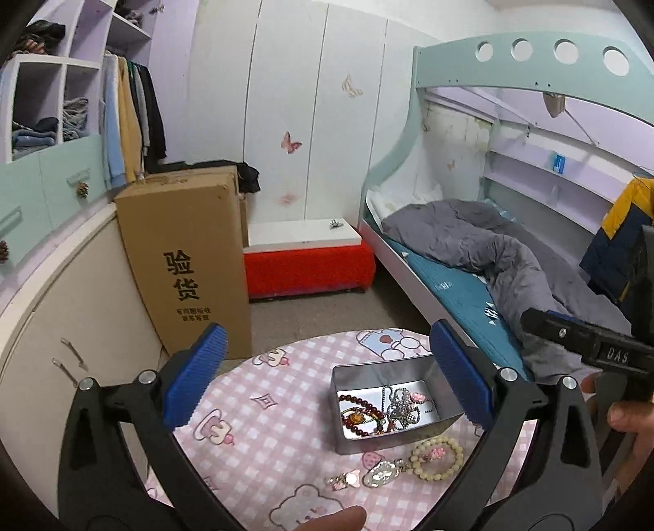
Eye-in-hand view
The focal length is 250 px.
How far apart are the point at 498,179 and the point at 490,260 in real space, point to point?
1.10 m
How far off is the point at 475,175 from whoever took this picture?
1.80 m
Distance of the point at 502,101 relative to the point at 475,175?
0.73 m
Verify: the point at 490,260 has smaller depth from the camera than the point at 396,316. (Y/N)
Y
Calculate the distance from the point at 396,316 to the point at 171,145.
1.61 m
